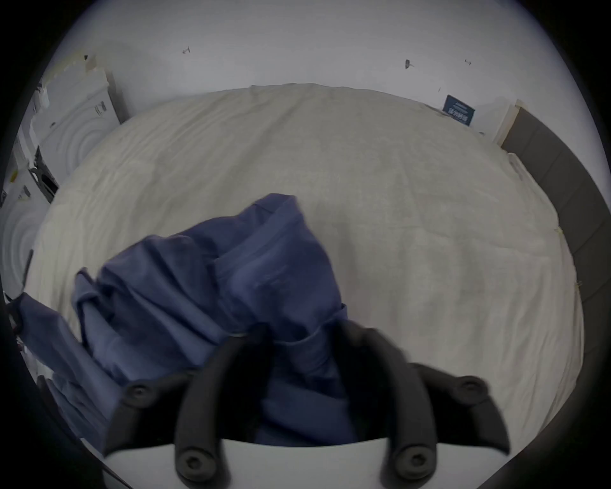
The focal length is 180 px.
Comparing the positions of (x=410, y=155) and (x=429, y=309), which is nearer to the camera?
(x=429, y=309)

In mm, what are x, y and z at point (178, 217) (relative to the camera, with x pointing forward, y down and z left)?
(147, -26, 124)

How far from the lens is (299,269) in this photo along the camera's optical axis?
0.379 feet

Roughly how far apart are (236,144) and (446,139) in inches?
17.28

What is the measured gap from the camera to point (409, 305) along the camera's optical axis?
0.372 feet

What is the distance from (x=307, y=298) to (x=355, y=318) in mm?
35

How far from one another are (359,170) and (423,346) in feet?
0.589

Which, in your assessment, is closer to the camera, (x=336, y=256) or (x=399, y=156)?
(x=336, y=256)

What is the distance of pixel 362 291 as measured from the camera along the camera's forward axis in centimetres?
12.0

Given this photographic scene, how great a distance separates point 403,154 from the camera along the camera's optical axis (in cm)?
21.5

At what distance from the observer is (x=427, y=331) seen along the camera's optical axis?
0.338ft

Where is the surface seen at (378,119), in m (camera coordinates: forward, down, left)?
(0.291, -0.255, -0.147)

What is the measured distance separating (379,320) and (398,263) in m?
0.048

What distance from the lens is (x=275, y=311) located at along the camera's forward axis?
0.343 ft

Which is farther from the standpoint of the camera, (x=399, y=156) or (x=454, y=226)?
(x=399, y=156)

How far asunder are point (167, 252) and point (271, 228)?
78 millimetres

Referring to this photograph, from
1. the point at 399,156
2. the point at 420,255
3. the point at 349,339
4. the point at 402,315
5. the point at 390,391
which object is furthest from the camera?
the point at 399,156

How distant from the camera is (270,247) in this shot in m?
0.120

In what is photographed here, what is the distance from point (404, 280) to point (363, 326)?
4.8 centimetres

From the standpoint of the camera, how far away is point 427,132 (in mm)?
287

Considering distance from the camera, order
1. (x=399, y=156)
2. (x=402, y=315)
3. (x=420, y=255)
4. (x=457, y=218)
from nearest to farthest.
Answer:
(x=402, y=315), (x=420, y=255), (x=457, y=218), (x=399, y=156)

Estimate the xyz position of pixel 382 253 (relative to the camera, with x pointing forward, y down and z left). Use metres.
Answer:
(0.134, 0.007, -0.060)

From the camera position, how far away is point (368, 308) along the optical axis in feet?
0.372
